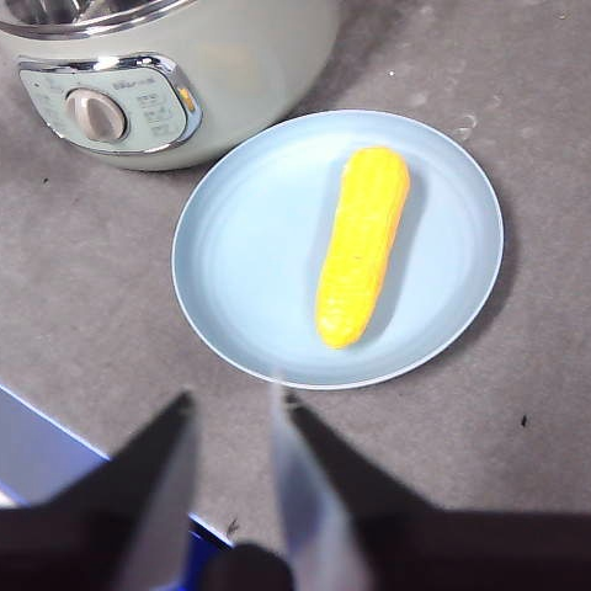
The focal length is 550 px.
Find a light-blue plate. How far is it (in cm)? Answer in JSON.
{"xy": [254, 228], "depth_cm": 38.2}
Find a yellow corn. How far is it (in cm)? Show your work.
Pixel: (373, 190)
Edge pixels: (330, 241), (388, 254)
Size in the image = sqrt((388 - 330)^2 + (254 - 241)^2) = 59 px
Physical size: about 3.3 cm
Distance from the camera = focal length * physical size / size in the image = 550 * 3.3 / 59 = 30.8 cm
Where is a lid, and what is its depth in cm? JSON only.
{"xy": [92, 21], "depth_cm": 31.1}
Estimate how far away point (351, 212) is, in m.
0.325
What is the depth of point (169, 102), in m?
0.343
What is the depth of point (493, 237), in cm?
31.9
